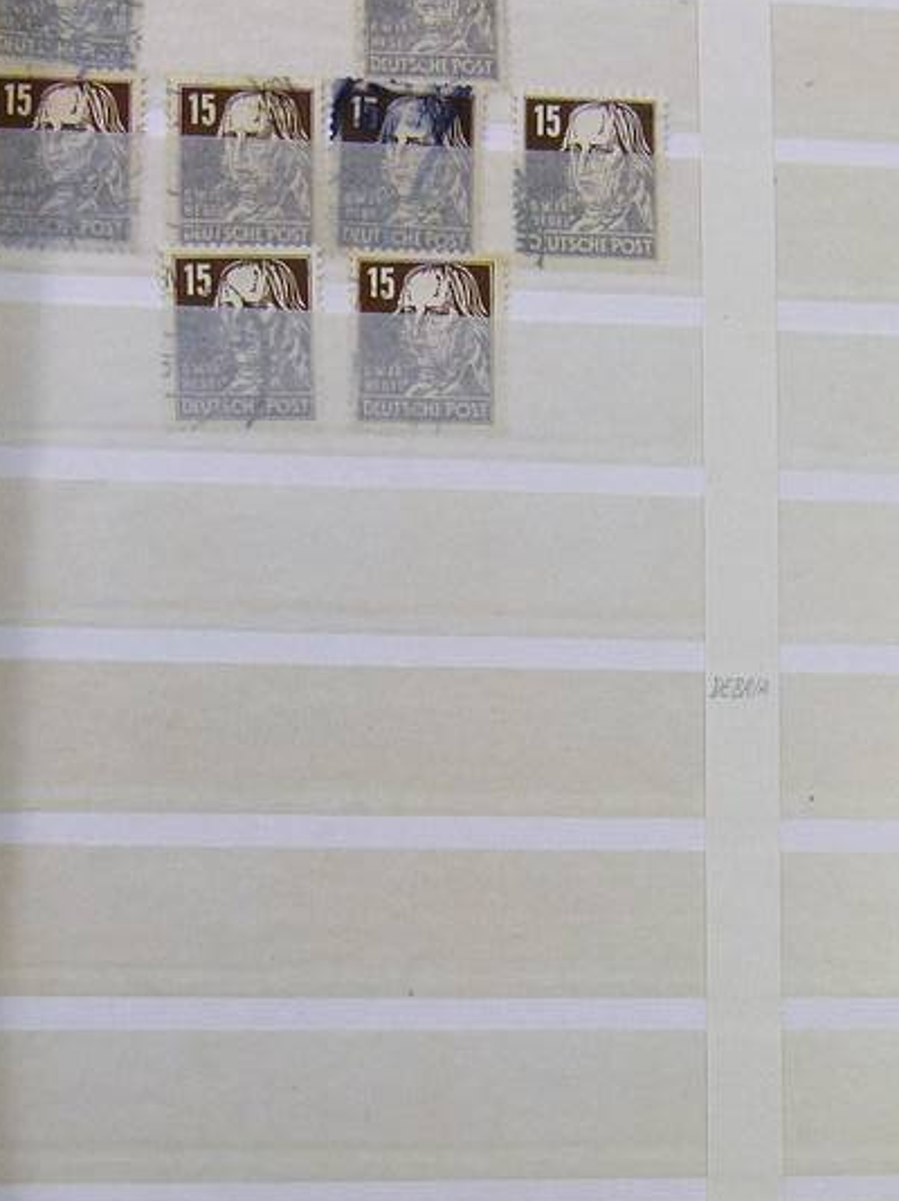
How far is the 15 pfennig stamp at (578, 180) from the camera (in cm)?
31.1
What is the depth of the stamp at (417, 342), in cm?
30.7
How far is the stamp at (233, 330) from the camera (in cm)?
30.4
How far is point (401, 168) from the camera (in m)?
0.307
